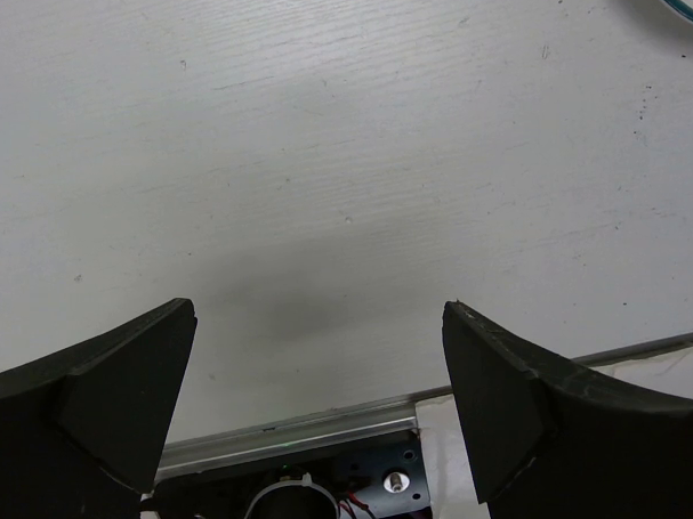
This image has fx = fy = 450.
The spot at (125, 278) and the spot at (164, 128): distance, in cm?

9.6 centimeters

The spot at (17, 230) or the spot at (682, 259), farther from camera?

the spot at (682, 259)

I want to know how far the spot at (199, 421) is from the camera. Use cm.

30.9 centimeters

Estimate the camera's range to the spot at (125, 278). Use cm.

27.0 centimeters

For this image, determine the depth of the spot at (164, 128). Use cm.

24.4 centimeters

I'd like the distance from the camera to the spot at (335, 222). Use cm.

27.0 centimeters

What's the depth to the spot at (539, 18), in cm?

24.3 centimeters

